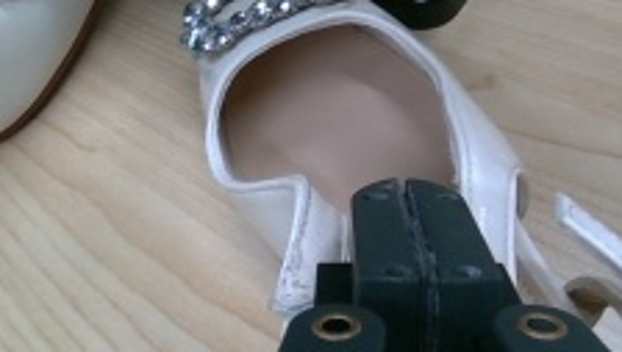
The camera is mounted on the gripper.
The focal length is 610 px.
How much farther away does the spot at column 87, row 220 sit than the spot at column 478, row 248? A rough figure will do.
=> 143 mm
Determine whether the spot at column 503, row 286 or the spot at column 45, row 153 is closer to the camera.
=> The spot at column 503, row 286
Estimate the real-world distance between the spot at column 87, row 220 and the spot at column 195, row 297. A rough figure will do.
=> 58 mm
